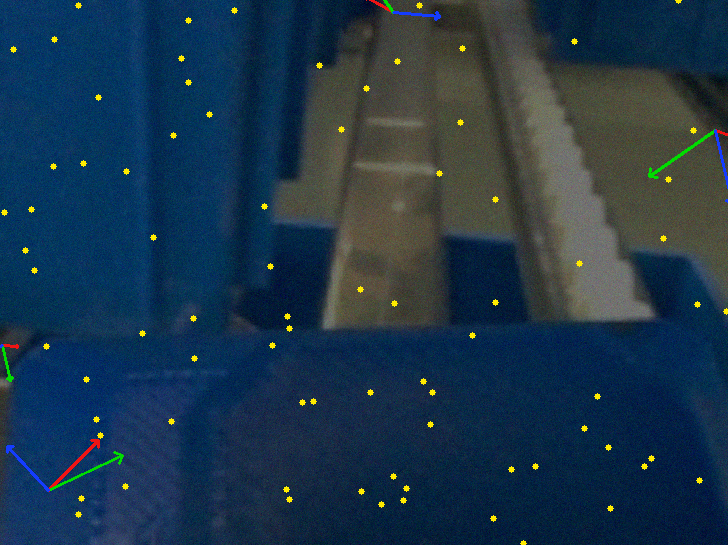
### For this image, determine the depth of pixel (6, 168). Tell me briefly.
Approximately 0.286 m.

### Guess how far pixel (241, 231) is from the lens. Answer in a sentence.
That's 0.316 m.

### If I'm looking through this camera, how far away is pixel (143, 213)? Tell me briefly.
About 0.286 m from the camera.

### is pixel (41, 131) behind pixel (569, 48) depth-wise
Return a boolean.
False

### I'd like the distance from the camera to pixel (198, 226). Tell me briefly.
About 0.294 m.

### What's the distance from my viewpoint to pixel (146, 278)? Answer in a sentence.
It's about 0.295 m away.

